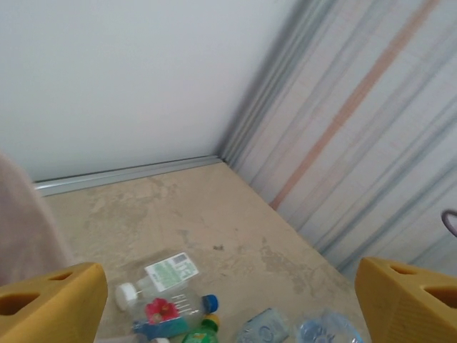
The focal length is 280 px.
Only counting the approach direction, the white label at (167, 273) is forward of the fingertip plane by 0.30 meters.
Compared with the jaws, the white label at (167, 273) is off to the left.
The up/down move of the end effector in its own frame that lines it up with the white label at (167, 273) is 0.32 meters down.
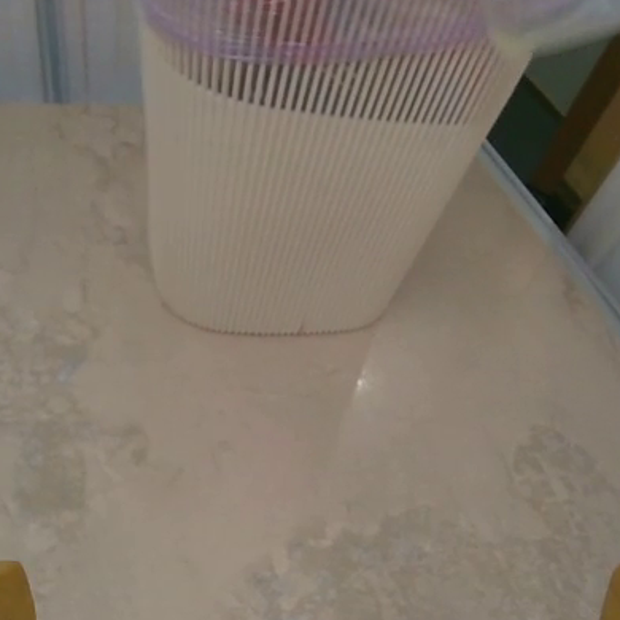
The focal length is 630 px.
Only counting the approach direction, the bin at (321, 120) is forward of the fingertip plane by 0.28 meters.
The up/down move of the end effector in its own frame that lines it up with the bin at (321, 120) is 0.04 meters up.
